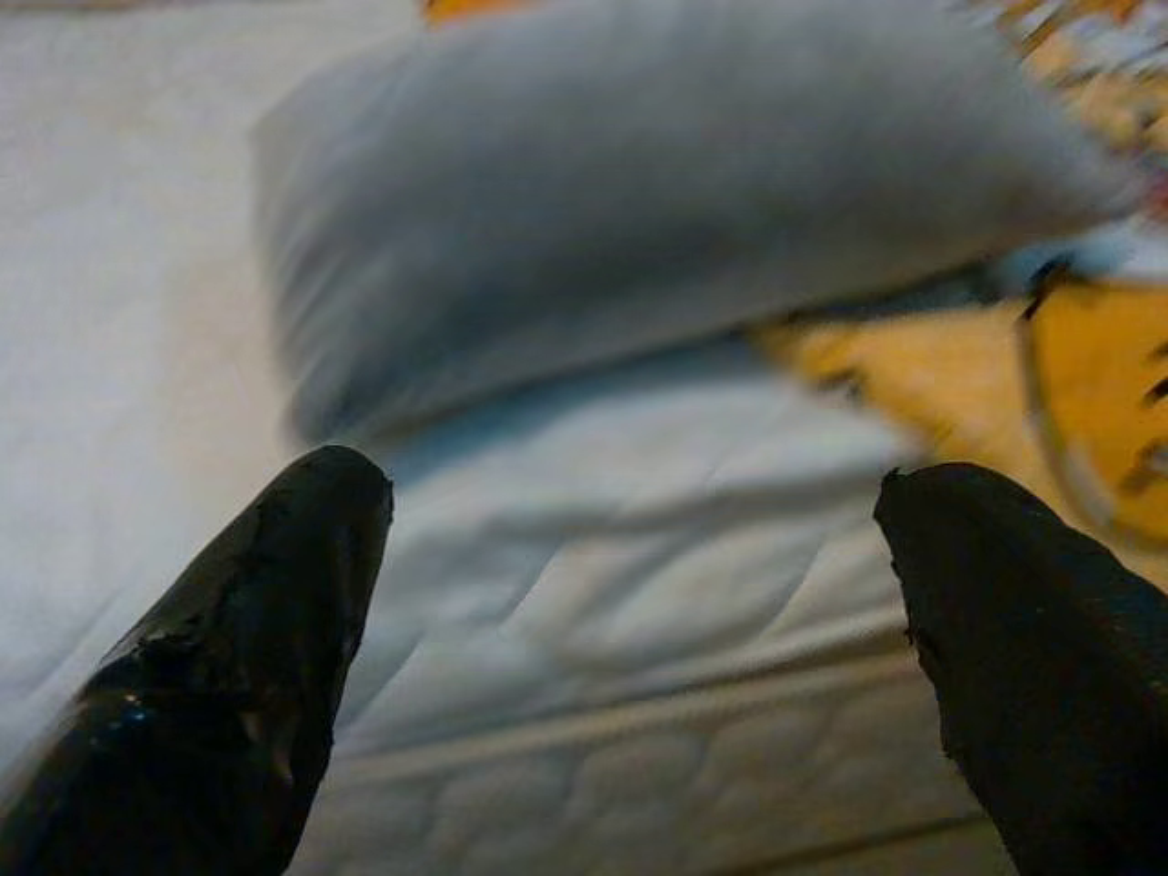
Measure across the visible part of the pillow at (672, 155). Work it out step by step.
True size ≈ 33.1 cm
Endpoints: (272, 269), (1013, 59)
Size in the image = sqrt((1013 - 272)^2 + (269 - 59)^2) = 770 px
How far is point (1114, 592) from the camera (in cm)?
6.7
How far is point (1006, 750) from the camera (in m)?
0.074
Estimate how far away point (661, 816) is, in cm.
37.2
